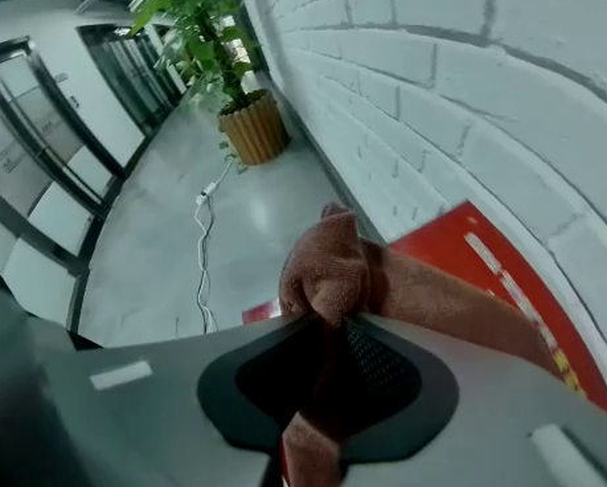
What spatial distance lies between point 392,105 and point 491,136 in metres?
0.164

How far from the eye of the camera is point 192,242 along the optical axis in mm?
1135

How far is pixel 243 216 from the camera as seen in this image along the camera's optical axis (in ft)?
3.521

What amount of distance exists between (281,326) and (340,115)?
0.531 metres

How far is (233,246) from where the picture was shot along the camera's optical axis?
99.3 centimetres

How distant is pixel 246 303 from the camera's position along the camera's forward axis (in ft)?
2.663

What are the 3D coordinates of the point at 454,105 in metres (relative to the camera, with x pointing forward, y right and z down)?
(0.127, 0.137, -0.129)

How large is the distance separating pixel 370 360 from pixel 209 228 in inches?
47.71

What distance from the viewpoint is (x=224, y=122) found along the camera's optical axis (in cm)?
109.8

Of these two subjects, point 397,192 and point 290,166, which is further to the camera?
point 290,166

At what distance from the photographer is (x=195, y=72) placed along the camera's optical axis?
0.832m

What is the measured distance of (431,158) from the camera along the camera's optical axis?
0.661ft

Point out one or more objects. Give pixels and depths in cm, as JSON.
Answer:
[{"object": "bunched reddish-brown cloth", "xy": [329, 264], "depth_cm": 10.5}]

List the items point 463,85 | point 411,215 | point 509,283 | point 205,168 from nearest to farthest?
point 509,283
point 463,85
point 411,215
point 205,168

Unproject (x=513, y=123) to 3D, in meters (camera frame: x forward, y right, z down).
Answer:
(0.081, 0.150, -0.086)

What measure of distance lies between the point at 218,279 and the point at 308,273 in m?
0.929

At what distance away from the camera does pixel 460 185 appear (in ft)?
0.573

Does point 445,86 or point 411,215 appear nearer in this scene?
point 445,86
